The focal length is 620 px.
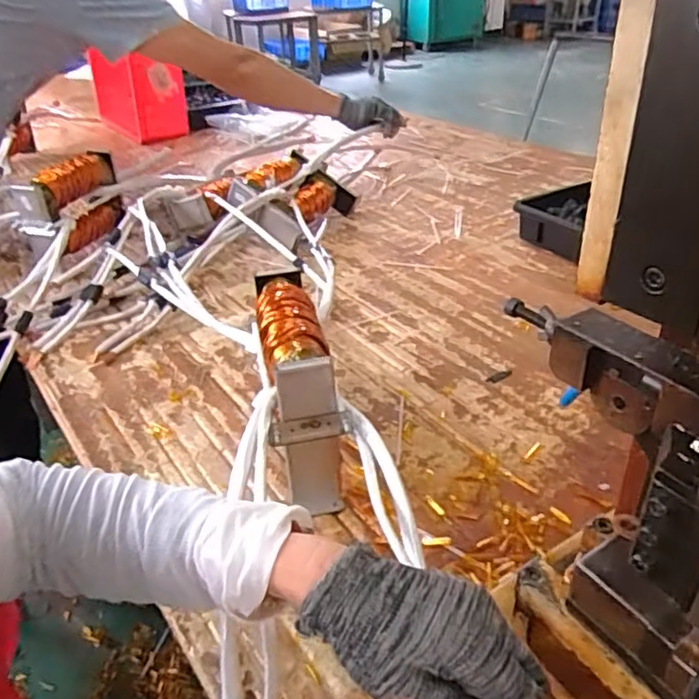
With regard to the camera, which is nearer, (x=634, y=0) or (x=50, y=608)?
(x=634, y=0)

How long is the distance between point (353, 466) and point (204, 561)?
0.297 meters

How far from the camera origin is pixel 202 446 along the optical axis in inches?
25.79

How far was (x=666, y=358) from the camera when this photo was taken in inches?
12.74

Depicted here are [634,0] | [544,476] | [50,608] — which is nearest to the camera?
[634,0]

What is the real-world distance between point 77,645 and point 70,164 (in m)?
0.901

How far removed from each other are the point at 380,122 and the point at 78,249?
24.15 inches

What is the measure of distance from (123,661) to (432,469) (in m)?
0.906

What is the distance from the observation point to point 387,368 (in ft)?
2.498

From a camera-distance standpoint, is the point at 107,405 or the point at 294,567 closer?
the point at 294,567

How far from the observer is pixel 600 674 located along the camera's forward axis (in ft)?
1.219

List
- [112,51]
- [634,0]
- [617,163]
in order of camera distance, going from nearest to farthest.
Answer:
[634,0]
[617,163]
[112,51]

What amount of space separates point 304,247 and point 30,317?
415 millimetres

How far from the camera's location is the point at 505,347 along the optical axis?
78.7 cm

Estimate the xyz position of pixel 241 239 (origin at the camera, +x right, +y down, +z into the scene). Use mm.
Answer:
(-186, -190, 1073)

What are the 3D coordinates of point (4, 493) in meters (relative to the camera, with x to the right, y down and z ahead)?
(-0.205, 0.086, 0.371)

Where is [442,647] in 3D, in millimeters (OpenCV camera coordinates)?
(43, 138, 289)

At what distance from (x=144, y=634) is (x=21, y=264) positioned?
741 mm

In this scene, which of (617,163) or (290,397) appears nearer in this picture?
(617,163)

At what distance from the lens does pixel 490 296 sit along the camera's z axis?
0.898 meters

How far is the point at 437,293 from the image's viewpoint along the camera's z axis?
0.917 meters

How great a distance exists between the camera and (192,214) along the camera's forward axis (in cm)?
104.2

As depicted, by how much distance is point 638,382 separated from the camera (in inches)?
13.35
